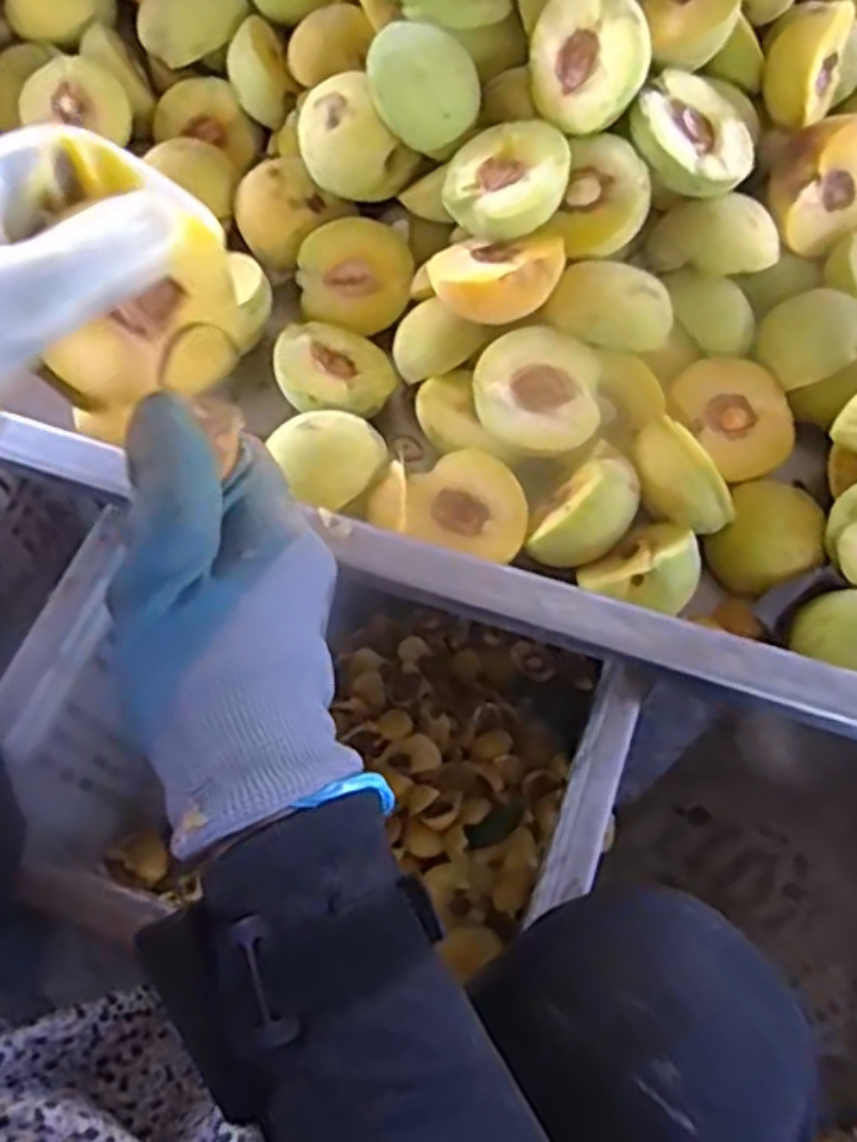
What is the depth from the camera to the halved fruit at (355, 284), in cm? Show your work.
Opposite edges: (360, 216), (360, 335)
Real size across the view ≈ 6.2 cm
Size in pixels = 335 − 216 = 119 px
Focal length ≈ 940 px
Distance from the camera = focal length × real size / size in pixels = 940 × 6.2 / 119 = 49.0 cm
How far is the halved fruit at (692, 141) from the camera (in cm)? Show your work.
Opposite edges: (653, 78), (729, 192)
Real size across the view ≈ 6.4 cm
Size in pixels = √((729 − 653)² + (192 − 78)²) = 137 px
Distance from the camera = focal length × real size / size in pixels = 940 × 6.4 / 137 = 43.9 cm
